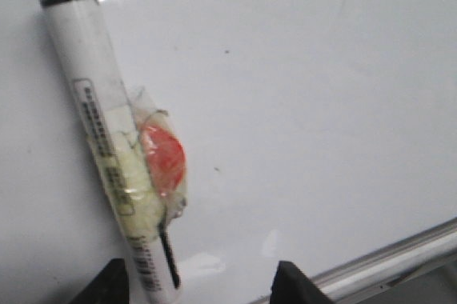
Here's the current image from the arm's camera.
With respect to the board at (305, 120), the marker at (118, 176) is positioned to the left in the frame.
Vertical direction in the photo, the marker at (118, 176) to the board at (305, 120): up.
